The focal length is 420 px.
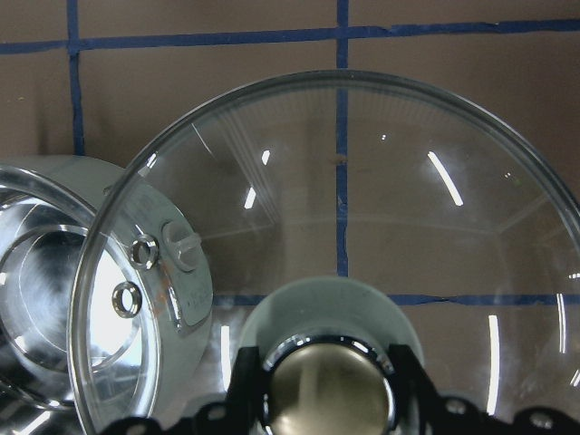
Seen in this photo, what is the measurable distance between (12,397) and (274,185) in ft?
0.95

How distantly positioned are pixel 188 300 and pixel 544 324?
0.942 ft

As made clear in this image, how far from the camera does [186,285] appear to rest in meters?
0.28

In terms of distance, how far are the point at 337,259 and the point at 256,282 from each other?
7.6 centimetres

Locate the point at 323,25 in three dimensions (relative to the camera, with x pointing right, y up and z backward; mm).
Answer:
(25, 164, -364)

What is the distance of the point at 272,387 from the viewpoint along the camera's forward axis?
5.12 inches

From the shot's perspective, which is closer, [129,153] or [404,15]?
[404,15]

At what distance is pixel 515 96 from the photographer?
0.36 metres

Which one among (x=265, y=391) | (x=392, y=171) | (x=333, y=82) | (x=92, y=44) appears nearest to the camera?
(x=265, y=391)

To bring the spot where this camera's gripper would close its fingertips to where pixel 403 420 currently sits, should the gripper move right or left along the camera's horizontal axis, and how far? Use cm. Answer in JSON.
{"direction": "right", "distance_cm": 2.4}

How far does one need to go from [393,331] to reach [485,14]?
0.32 m

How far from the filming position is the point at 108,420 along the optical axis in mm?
207

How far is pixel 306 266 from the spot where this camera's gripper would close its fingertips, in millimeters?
218

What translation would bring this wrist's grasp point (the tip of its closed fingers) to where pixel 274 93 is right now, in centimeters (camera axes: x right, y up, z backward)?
(-2.1, 11.7, -3.6)

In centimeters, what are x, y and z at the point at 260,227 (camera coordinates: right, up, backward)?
(-3.0, -1.0, -35.6)

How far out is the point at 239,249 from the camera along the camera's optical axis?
0.36 metres

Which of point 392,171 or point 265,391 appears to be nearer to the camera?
point 265,391

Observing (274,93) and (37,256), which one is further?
(37,256)

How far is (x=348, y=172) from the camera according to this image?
0.36 metres

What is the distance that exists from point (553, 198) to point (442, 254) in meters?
0.19

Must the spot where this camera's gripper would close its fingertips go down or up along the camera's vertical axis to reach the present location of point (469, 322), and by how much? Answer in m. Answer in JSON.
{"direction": "down", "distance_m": 0.037}

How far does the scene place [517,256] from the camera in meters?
0.35

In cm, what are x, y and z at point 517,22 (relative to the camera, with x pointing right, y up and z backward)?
(18.7, 16.3, -35.3)

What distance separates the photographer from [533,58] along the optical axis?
355 millimetres

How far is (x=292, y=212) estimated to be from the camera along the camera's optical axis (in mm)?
362

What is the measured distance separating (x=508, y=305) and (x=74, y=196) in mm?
348

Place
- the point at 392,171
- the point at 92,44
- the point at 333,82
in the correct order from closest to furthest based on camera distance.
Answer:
the point at 333,82 → the point at 392,171 → the point at 92,44
